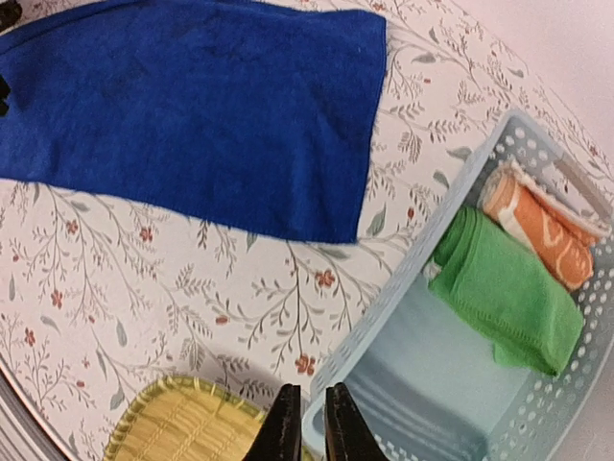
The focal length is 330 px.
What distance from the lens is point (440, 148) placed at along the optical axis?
297mm

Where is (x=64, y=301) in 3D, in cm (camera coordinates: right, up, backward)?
(-23.8, -7.1, -25.3)

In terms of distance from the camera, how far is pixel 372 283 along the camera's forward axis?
27.3cm

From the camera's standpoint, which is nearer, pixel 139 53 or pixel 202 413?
pixel 202 413

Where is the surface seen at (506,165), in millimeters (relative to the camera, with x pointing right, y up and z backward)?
(174, 55, -248)

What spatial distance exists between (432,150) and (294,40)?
18.3 cm

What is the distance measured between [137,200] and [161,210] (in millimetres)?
27

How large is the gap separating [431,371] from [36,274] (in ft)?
1.309

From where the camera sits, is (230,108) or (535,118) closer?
(230,108)

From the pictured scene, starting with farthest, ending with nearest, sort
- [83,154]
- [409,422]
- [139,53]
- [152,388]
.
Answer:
[139,53] → [83,154] → [409,422] → [152,388]

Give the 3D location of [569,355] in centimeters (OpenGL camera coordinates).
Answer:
(22.5, -11.0, -20.5)

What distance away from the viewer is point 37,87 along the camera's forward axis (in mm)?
286

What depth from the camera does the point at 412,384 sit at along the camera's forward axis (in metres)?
0.259

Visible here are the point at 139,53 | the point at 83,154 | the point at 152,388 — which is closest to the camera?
the point at 152,388

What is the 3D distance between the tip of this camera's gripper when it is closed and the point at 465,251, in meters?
0.175

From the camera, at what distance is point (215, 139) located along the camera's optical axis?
28.4 cm

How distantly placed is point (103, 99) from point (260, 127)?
0.184 metres

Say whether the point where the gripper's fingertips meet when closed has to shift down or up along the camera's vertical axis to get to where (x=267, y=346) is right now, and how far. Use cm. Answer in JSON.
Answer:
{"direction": "down", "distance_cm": 4.5}

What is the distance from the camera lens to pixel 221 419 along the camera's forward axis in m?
0.230

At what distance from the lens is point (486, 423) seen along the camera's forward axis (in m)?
0.255

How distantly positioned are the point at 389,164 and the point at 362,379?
193 mm

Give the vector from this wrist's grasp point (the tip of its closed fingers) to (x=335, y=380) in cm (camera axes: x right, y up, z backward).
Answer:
(1.4, -3.4, -7.9)

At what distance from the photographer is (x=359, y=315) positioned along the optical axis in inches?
10.54

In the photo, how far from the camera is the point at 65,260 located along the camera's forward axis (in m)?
0.259

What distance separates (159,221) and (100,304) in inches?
3.90

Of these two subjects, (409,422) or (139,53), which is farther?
(139,53)

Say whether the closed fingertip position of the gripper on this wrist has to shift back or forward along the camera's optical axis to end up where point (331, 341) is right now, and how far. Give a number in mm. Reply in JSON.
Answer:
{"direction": "forward", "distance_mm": 169}
